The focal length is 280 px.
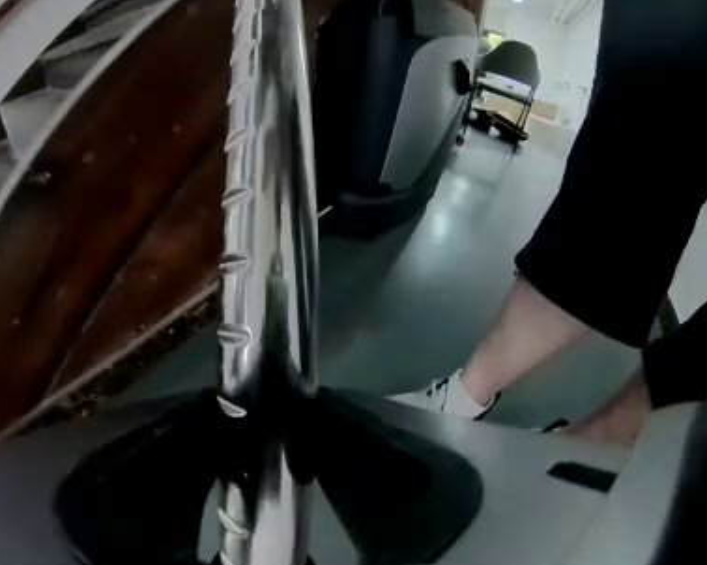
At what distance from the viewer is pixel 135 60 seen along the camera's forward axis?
19.5 centimetres

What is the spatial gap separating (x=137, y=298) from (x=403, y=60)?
716 millimetres

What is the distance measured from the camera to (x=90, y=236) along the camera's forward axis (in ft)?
0.831

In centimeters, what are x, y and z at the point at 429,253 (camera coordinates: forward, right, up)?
(94.6, 24.6, 9.1)

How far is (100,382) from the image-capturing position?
359mm

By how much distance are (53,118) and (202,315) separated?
18.01 inches

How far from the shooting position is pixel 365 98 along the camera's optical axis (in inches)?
22.24

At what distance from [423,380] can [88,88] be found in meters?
0.791

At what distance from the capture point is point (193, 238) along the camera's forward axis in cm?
42.3

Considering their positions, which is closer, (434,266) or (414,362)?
(414,362)

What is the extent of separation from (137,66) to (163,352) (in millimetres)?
505

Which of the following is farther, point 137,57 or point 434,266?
point 434,266

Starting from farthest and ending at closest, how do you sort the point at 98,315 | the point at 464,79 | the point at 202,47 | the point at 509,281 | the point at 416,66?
the point at 509,281 → the point at 464,79 → the point at 416,66 → the point at 98,315 → the point at 202,47

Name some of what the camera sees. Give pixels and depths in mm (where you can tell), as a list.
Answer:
- wand (266, 128)
- shoe (468, 397): 497 mm

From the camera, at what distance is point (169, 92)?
0.832 feet

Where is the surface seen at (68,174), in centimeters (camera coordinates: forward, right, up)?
(19.3, -30.6, 11.7)

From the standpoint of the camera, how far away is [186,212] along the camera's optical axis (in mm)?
379

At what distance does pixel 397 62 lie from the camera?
1.729 ft
